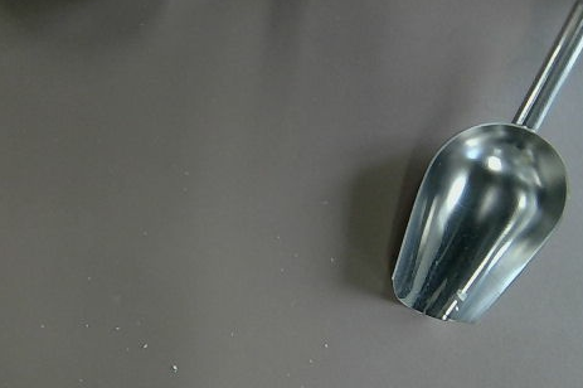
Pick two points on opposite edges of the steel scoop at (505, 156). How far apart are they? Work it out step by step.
True size ≈ 8.3 cm
Endpoints: (471, 129), (564, 204)
Apparent size = √((564 - 471)² + (204 - 129)²) = 119 px
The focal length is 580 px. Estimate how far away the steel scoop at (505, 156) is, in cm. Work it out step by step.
Depth = focal length × true size / apparent size = 580 × 8.3 / 119 = 40.5 cm
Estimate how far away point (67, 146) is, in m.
0.436
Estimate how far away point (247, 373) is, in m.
0.435
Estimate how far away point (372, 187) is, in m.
0.441
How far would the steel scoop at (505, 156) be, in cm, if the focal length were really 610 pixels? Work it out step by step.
Depth = focal length × true size / apparent size = 610 × 8.3 / 119 = 42.5 cm
